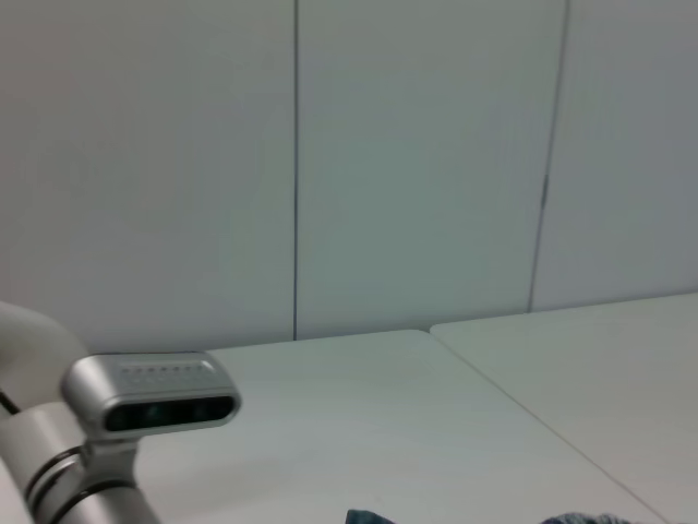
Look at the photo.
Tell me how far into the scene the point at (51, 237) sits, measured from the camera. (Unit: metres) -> 0.713 metres
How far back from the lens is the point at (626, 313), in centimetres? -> 98.2 centimetres
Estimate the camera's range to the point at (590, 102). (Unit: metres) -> 0.891 metres
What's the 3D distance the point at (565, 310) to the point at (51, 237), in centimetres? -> 70.2 centimetres
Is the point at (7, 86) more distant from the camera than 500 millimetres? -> yes
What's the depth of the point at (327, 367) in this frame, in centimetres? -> 78.4 centimetres
